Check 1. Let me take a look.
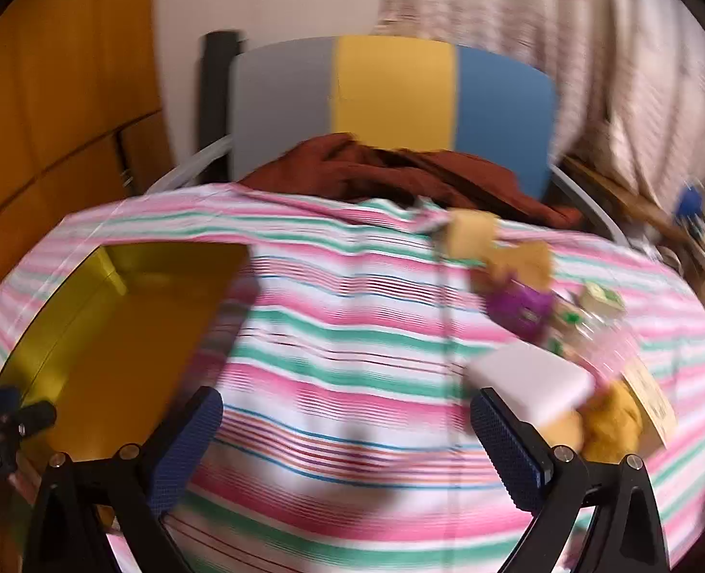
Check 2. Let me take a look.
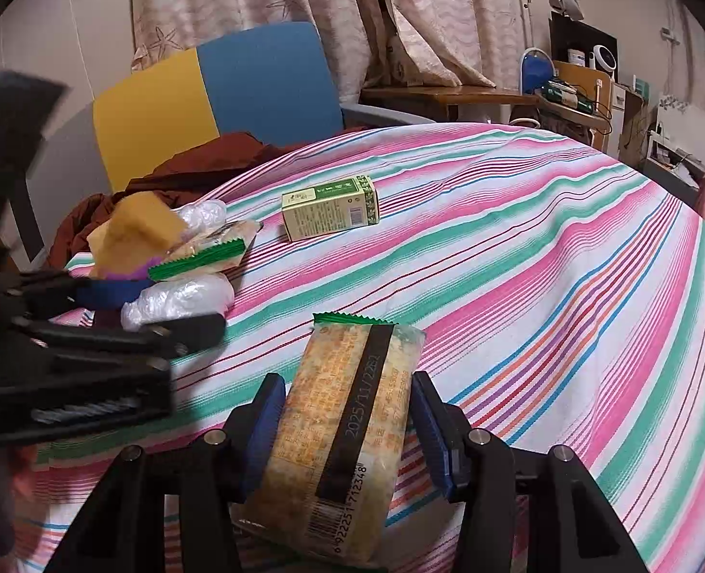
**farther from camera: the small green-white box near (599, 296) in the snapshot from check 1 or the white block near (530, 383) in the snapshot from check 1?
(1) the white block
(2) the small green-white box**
2

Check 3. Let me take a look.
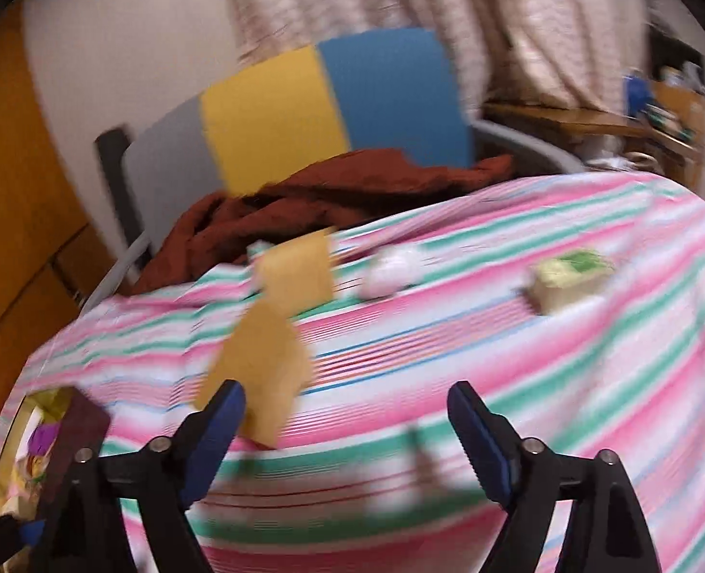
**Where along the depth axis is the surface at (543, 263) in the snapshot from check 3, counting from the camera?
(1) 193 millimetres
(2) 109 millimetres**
1

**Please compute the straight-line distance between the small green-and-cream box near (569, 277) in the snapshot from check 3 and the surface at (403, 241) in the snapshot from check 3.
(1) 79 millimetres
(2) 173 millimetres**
2

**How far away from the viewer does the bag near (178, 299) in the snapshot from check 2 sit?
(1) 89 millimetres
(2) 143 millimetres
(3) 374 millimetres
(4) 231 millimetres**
2

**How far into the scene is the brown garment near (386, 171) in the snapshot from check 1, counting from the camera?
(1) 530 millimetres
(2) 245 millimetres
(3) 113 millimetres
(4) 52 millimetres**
1

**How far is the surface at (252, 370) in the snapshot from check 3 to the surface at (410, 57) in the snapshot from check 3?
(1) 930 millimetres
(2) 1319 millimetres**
1

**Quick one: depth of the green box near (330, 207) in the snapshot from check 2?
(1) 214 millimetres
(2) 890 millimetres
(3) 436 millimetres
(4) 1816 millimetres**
1

